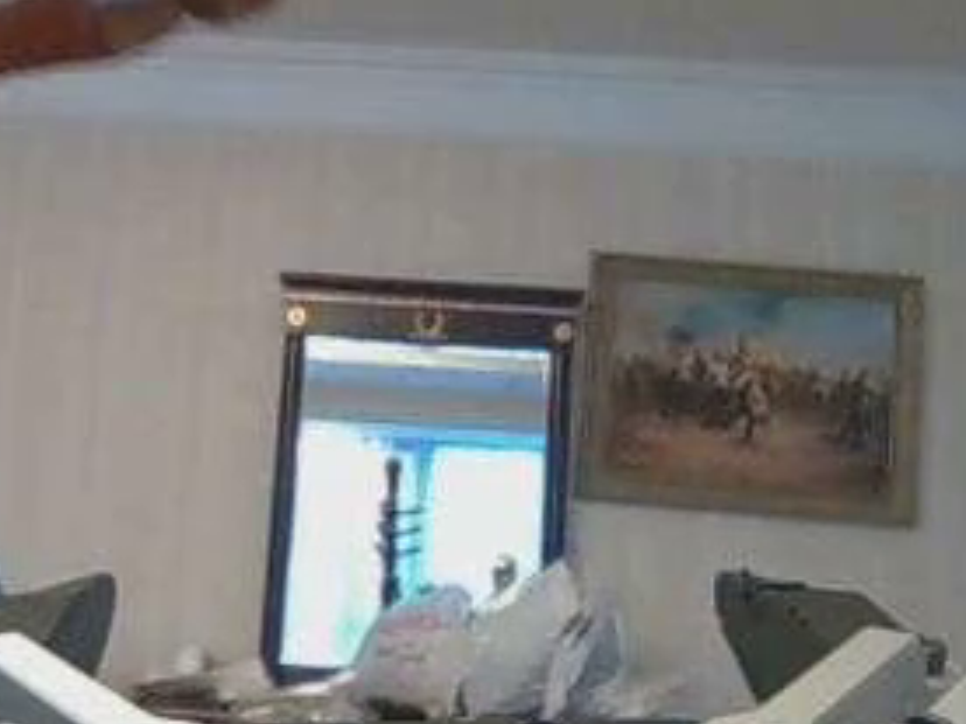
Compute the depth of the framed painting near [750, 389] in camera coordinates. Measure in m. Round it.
3.4 metres
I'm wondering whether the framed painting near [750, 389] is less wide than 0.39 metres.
no
